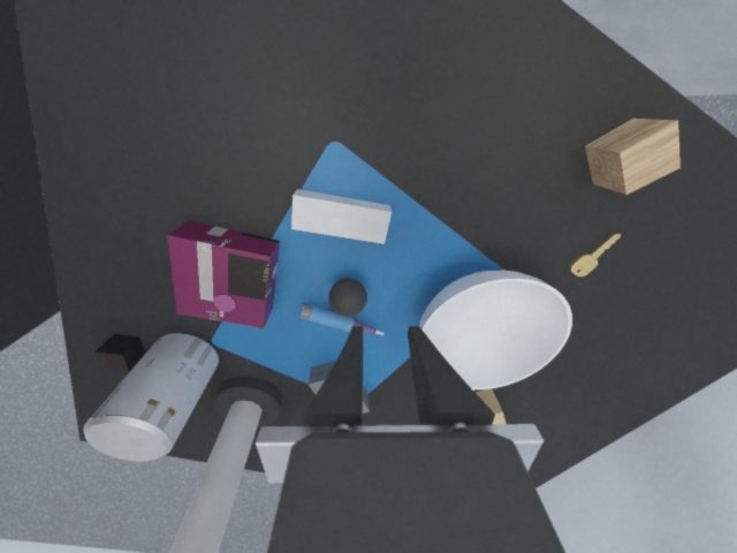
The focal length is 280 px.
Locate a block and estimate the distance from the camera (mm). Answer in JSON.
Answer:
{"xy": [340, 217], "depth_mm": 240}

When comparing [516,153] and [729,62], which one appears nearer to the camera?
[516,153]

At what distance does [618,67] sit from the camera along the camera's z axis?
8.06 inches

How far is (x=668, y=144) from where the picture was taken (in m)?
0.199

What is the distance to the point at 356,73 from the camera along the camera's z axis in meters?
0.203

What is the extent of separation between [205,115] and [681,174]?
40.9cm

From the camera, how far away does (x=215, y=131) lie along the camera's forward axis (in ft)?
0.723

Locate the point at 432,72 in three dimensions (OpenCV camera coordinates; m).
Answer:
(0.047, -0.151, 0.203)

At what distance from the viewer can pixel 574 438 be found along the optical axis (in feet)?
1.572

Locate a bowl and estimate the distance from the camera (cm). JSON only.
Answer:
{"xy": [498, 326], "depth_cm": 32.8}

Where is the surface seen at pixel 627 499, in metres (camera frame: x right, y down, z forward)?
(0.420, 0.362, 0.448)

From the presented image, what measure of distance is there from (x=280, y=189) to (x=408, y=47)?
14.5cm

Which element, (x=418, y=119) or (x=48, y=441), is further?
(x=48, y=441)

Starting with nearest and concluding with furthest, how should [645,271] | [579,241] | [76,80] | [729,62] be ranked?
[76,80] < [579,241] < [645,271] < [729,62]

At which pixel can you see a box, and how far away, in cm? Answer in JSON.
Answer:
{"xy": [222, 271], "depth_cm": 24.7}

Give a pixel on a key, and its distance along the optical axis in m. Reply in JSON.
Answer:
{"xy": [590, 259], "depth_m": 0.287}

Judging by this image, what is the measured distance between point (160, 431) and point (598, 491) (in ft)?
2.232

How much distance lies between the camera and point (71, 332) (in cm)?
32.6

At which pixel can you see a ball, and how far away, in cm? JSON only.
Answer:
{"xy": [348, 297], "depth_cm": 26.4}

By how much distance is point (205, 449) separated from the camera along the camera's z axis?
1.540 feet

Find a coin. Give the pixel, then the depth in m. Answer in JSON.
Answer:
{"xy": [225, 302], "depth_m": 0.262}

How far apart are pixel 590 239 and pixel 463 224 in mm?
133

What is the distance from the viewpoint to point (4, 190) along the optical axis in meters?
0.414
